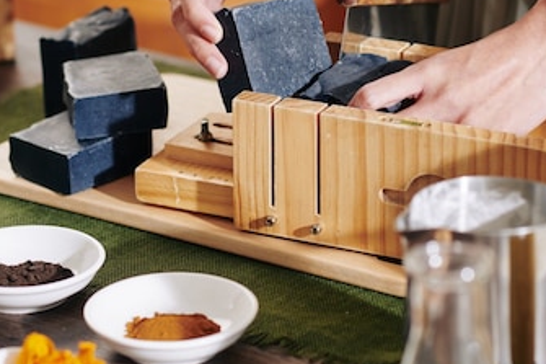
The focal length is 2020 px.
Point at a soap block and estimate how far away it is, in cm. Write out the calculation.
Position in the image: (74, 155)
Edges: (8, 154), (149, 157)
Apparent size = sqrt((149 - 8)**2 + (157 - 154)**2) = 141 px
Real size ~ 8.3 cm
Distance from the camera = focal length * real size / apparent size = 2020 * 8.3 / 141 = 118.9 cm
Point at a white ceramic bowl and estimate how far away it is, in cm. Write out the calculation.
Position in the image: (171, 301)
Edges: (85, 319), (258, 310)
Apparent size = sqrt((258 - 85)**2 + (319 - 310)**2) = 173 px
Real size ~ 8.8 cm
Distance from the camera = focal length * real size / apparent size = 2020 * 8.8 / 173 = 102.8 cm
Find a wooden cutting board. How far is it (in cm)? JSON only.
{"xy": [181, 221], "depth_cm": 114.0}
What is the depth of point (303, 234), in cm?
110.7
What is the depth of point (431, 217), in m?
0.94
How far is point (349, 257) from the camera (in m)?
1.09
